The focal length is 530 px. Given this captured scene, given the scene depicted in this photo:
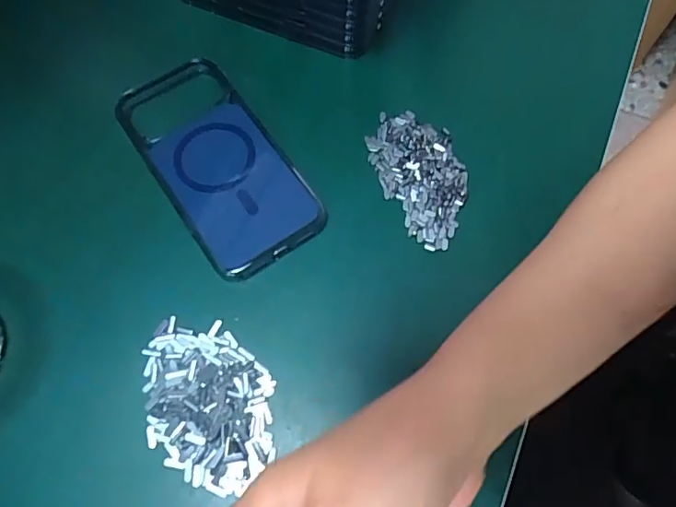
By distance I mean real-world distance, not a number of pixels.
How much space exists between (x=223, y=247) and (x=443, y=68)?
34.9cm

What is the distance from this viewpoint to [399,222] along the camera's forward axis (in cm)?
34.9

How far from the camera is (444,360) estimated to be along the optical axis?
0.219 metres

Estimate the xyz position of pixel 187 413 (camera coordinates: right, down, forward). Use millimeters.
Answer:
(-83, 89, 294)

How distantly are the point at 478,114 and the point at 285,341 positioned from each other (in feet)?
1.377

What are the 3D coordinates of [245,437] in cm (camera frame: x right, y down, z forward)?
(-5.1, 10.1, 29.1)

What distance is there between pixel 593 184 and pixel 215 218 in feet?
0.723

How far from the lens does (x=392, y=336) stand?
1.071ft

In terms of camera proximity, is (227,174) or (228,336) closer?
(228,336)

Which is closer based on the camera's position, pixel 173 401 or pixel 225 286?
pixel 173 401

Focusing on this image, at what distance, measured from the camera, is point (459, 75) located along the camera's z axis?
576mm

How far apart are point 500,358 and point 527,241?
52.1cm

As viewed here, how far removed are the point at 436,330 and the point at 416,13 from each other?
1.038ft

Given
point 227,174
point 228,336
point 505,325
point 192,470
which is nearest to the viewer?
point 505,325

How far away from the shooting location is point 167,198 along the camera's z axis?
1.145ft

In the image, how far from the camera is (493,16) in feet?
1.646

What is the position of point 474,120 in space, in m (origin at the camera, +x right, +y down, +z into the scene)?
(0.161, -0.157, 0.627)

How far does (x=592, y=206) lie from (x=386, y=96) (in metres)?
0.375

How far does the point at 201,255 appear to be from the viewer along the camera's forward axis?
337 millimetres

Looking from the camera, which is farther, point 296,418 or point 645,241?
point 296,418

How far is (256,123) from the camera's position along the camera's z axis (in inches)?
14.54

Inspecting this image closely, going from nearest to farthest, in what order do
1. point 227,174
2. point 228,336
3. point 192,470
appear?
point 192,470
point 228,336
point 227,174

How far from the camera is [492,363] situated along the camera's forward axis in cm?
20.9
